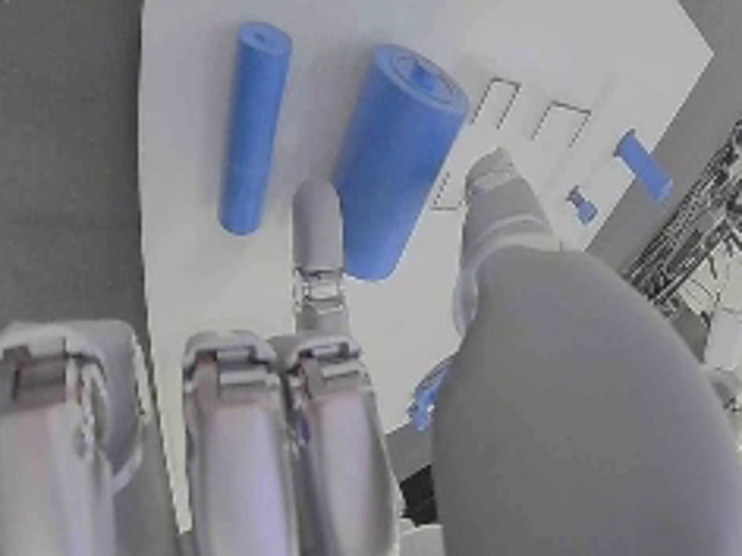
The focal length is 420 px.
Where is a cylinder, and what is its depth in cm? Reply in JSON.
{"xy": [404, 120], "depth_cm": 12.6}
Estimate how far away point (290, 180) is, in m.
0.145
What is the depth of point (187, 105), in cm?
10.5
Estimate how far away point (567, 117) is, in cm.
21.8
